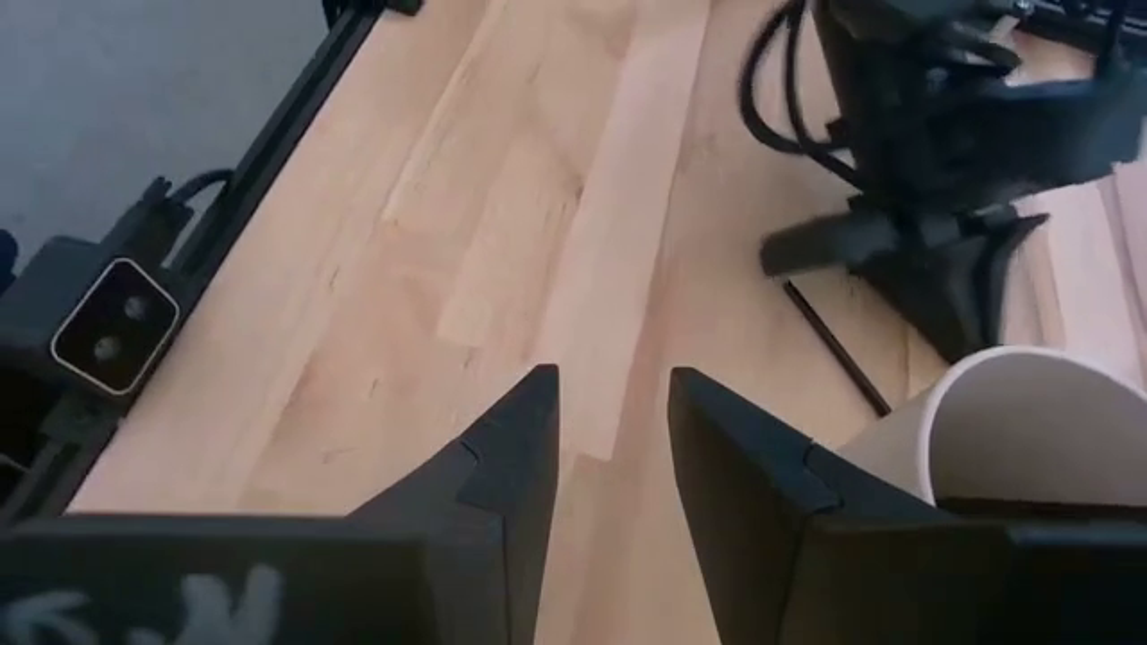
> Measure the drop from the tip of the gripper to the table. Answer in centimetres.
The drop is 14.0 cm.
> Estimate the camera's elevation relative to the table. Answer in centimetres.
The camera is at 24.3 cm.
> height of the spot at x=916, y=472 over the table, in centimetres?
It's 12.0 cm up.
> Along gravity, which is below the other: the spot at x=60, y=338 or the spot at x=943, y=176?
It's the spot at x=60, y=338.
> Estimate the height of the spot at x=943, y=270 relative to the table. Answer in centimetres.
It's 3.2 cm up.
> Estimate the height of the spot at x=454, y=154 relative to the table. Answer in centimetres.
It's 0.0 cm up.
